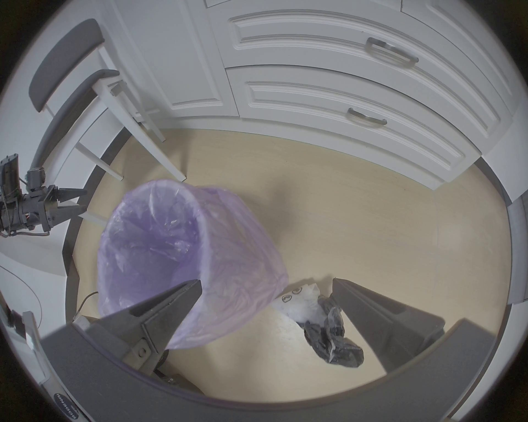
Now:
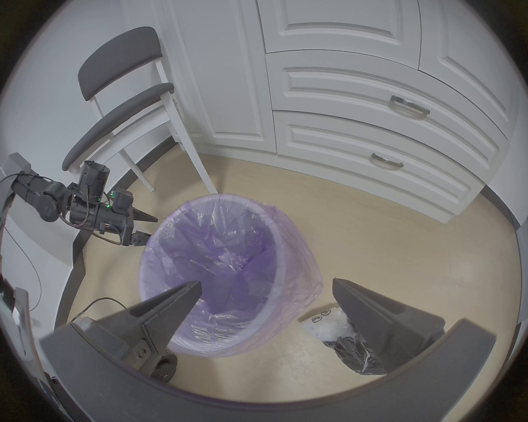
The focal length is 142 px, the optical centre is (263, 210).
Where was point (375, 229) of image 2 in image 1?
[355, 196]
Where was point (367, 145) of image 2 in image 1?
[342, 99]
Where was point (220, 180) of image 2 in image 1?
[184, 156]
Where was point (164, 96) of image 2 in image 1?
[96, 86]
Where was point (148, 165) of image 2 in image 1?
[115, 153]
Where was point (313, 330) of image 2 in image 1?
[284, 310]
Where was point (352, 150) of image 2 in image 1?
[324, 106]
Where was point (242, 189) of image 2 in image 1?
[206, 162]
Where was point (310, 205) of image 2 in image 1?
[280, 172]
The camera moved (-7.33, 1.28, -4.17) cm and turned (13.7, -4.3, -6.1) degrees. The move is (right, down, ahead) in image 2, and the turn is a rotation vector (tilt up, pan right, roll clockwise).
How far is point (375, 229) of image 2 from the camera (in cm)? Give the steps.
Match in image 1: (355, 196)
Lens distortion: too large to triangulate
Depth ≈ 40.0 cm
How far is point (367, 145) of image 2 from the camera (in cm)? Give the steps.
Match in image 1: (342, 99)
Lens distortion: too large to triangulate
Depth ≈ 35.5 cm
